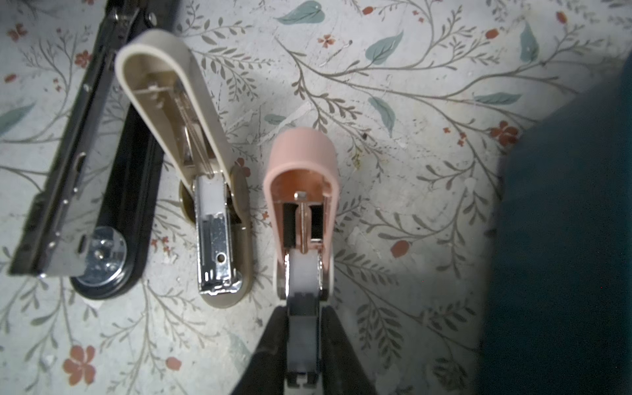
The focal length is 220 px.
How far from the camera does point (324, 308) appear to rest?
9.2cm

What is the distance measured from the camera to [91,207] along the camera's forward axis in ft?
0.337

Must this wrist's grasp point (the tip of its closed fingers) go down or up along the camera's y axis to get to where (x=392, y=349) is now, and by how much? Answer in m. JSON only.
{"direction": "down", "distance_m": 0.024}

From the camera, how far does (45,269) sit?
8.7 cm

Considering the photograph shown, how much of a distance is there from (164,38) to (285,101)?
0.078 meters

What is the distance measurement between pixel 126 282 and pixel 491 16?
10.82 inches

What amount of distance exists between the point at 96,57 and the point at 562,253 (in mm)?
226

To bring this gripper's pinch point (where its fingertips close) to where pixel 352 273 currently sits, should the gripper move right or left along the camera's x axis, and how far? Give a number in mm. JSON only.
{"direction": "right", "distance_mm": 27}

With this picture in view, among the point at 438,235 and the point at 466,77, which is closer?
the point at 438,235

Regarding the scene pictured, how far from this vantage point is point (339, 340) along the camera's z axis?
0.241ft

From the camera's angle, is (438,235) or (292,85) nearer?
(438,235)

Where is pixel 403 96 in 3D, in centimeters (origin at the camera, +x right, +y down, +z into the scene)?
(6.4, -5.7, 14.2)

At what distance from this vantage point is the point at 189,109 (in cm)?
8.6

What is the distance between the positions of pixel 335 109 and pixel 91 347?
18.2 cm

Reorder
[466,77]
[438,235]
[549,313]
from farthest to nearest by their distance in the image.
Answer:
1. [466,77]
2. [438,235]
3. [549,313]

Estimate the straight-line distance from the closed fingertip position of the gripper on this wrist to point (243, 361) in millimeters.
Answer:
46

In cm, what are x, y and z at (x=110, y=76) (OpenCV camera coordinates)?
(-10.3, -5.7, 11.8)

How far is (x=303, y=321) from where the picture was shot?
88 mm

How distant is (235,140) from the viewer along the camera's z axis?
138mm

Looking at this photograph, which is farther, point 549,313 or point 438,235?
point 438,235

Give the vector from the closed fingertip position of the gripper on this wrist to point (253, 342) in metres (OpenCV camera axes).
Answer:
(-0.025, 0.022, 0.020)

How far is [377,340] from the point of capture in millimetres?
113

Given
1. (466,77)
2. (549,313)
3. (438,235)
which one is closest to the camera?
(549,313)

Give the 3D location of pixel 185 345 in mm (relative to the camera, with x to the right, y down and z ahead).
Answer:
(-61, 74, 115)

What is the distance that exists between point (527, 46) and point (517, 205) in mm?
115

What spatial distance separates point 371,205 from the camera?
128mm
